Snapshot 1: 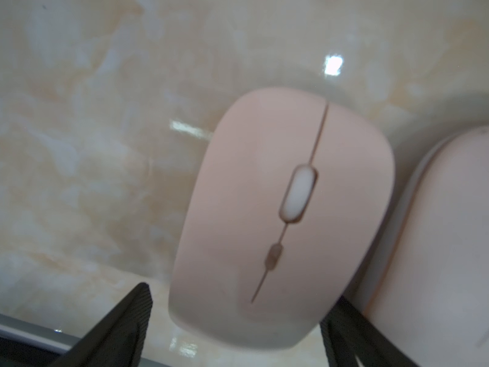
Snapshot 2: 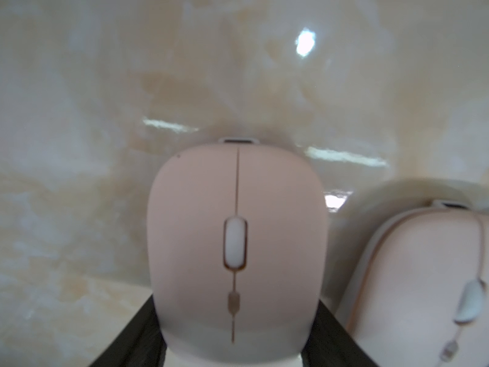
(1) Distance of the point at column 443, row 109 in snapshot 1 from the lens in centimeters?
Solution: 6.6cm
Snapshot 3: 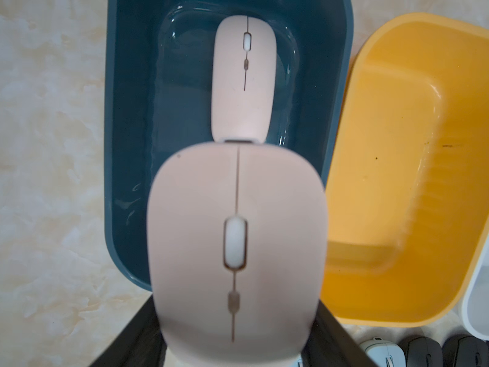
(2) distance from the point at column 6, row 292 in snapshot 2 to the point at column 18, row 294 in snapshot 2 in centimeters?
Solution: 0.6cm
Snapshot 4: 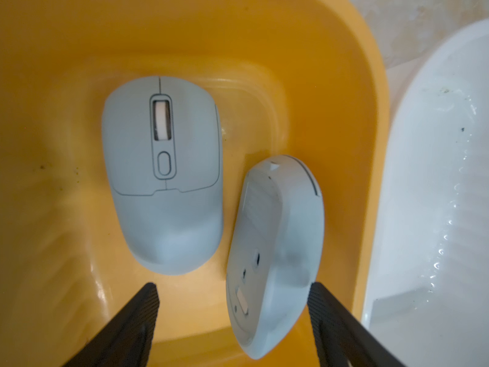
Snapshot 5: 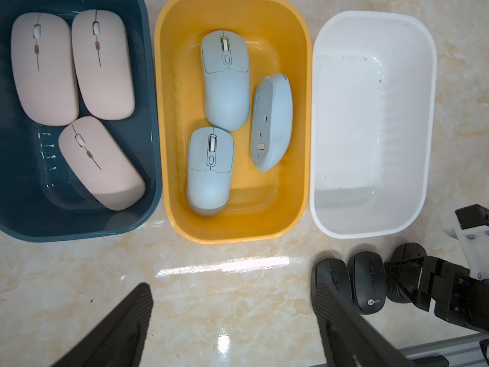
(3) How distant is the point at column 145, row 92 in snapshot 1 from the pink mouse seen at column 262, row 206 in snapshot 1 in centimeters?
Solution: 5.5cm
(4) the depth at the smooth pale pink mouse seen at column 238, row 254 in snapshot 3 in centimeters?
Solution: 5.8cm
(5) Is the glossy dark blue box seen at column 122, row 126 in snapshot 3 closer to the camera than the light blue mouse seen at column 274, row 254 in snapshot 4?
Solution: No
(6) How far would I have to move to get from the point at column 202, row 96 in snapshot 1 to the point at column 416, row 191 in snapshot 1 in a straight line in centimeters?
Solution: 7.2cm
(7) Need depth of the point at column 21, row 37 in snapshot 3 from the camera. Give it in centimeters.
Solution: 16.9cm
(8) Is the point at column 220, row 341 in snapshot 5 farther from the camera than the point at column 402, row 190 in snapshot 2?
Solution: Yes
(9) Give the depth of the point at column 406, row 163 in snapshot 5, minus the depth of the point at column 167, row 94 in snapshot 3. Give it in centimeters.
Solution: 10.4cm
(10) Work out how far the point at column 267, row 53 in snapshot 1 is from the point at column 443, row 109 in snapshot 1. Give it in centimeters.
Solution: 5.7cm
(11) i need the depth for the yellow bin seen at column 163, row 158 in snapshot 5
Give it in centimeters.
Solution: 20.5cm
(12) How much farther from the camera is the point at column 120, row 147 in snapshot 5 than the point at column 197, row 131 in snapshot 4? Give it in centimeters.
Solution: 15.7cm
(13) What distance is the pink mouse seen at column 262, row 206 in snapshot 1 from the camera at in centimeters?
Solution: 5.8cm
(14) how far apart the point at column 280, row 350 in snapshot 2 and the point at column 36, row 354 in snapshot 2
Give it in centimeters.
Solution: 16.0cm
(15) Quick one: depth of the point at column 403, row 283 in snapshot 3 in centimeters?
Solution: 24.3cm
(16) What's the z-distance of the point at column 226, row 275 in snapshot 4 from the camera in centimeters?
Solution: 14.6cm
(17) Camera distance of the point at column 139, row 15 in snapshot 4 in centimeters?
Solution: 7.1cm
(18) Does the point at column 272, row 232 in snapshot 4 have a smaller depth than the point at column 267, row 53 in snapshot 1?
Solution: No
